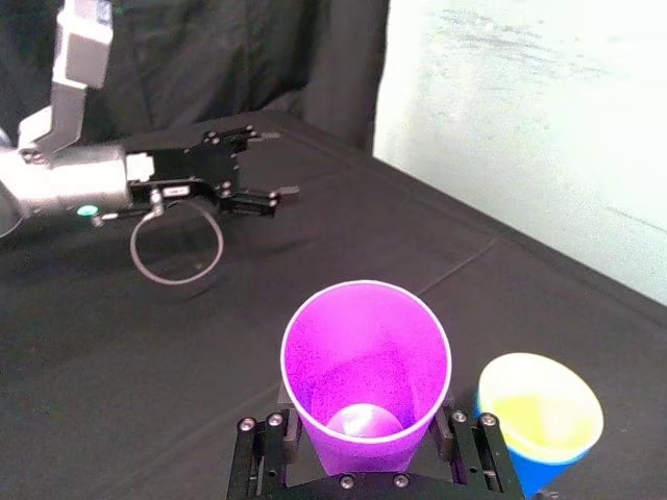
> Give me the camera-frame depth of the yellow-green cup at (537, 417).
8.9 inches or so.
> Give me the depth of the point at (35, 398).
12.8 inches or so.
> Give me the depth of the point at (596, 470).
11.6 inches or so.
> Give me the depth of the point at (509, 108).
30.0 inches or so.
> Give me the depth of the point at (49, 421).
12.2 inches or so.
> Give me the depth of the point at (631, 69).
23.4 inches or so.
